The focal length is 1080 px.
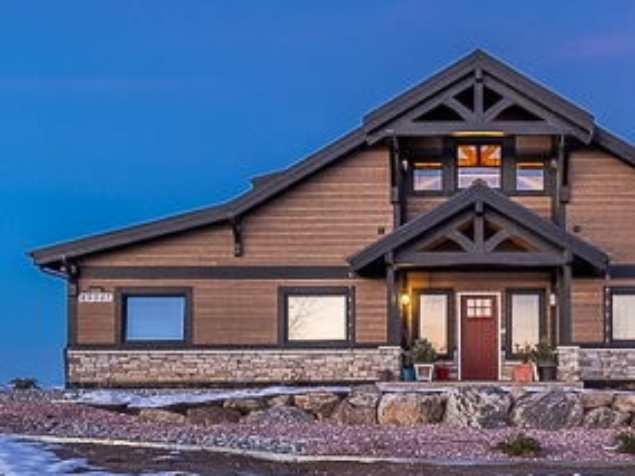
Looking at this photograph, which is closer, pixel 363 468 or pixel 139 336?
pixel 363 468

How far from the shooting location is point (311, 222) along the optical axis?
941 inches

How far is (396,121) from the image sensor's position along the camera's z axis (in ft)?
77.3

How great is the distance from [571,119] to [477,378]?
6.04 m

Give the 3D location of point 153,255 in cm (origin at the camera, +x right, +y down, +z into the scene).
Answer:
(-340, 40, 2404)

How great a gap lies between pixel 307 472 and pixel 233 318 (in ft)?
41.6

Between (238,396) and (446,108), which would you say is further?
(446,108)

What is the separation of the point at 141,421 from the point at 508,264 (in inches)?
342

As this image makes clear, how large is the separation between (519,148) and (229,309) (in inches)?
288

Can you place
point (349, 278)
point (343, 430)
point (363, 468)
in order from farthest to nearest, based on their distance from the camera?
point (349, 278) > point (343, 430) > point (363, 468)

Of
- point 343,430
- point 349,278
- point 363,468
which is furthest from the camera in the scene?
point 349,278

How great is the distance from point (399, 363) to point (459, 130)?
17.0 feet

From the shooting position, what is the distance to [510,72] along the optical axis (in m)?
23.2

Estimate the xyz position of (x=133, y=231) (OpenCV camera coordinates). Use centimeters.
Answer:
(-376, -13, 2364)

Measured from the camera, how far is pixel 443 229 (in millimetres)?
21984

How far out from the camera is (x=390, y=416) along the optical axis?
17.3m

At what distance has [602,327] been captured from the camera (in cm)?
2266

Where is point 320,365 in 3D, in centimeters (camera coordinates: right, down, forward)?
(16, 274, 2331)

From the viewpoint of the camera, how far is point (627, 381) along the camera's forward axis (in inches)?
883

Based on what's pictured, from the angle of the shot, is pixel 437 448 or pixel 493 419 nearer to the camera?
pixel 437 448

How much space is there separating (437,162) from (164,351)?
7235mm

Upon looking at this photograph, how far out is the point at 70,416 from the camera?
52.2 ft

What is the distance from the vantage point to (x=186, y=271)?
78.4 feet
